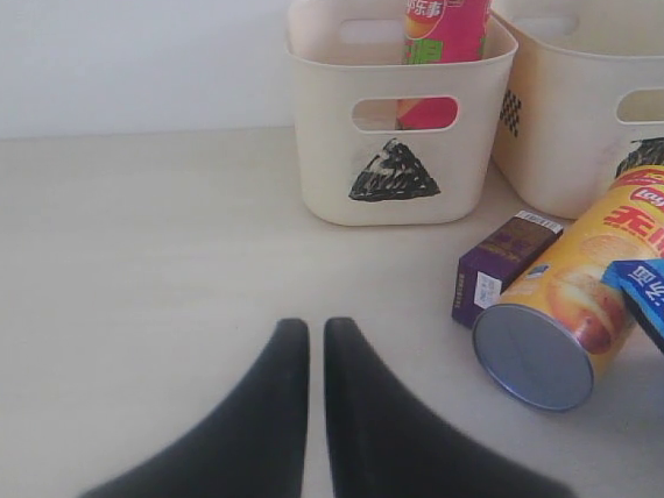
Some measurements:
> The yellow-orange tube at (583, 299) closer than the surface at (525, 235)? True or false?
true
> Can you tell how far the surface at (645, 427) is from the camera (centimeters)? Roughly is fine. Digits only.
33
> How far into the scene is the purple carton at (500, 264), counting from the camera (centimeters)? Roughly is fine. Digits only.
36
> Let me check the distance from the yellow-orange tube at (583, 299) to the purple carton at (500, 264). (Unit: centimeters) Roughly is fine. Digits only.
6
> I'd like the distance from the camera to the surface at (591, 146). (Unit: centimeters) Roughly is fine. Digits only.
45
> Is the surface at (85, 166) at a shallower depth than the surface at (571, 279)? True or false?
false
